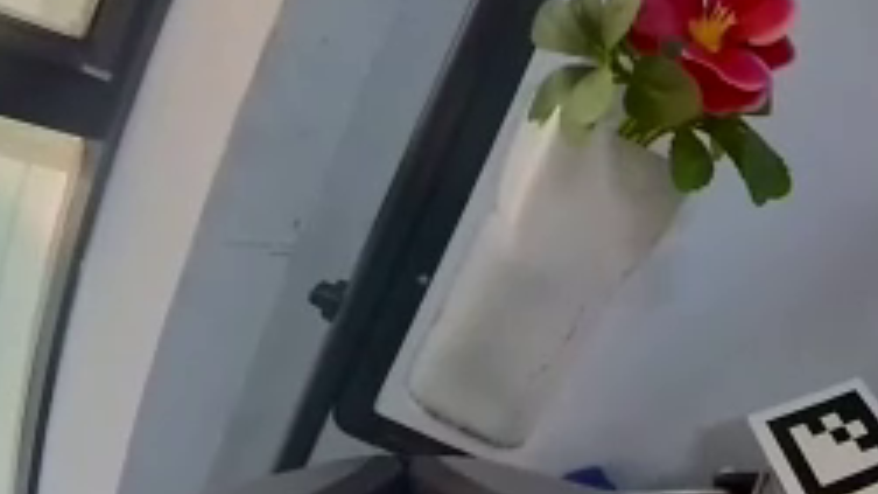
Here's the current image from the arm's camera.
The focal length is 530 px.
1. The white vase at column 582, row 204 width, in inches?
2.4 inches
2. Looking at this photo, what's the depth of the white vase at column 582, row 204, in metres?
0.204 metres
